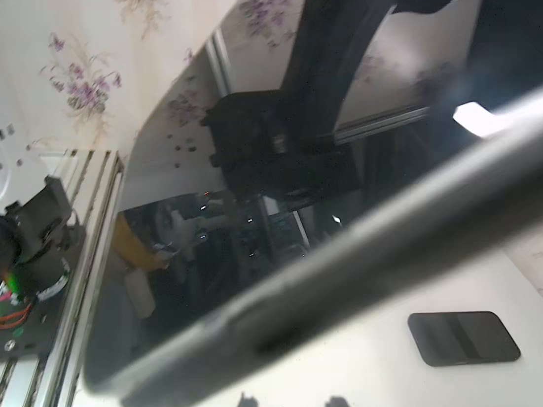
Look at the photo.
Query: Does a 1 in opening suffice to grasp the black phone across its width? Return a boolean.
Result: False
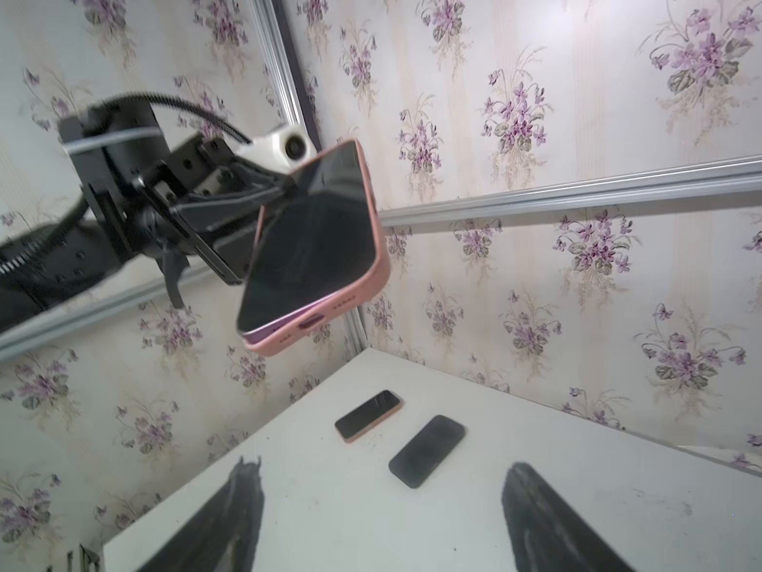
Query: Does a 3.7 in opening suffice to grasp the small phone @ (412, 466) across its width? Return a boolean.
Result: True
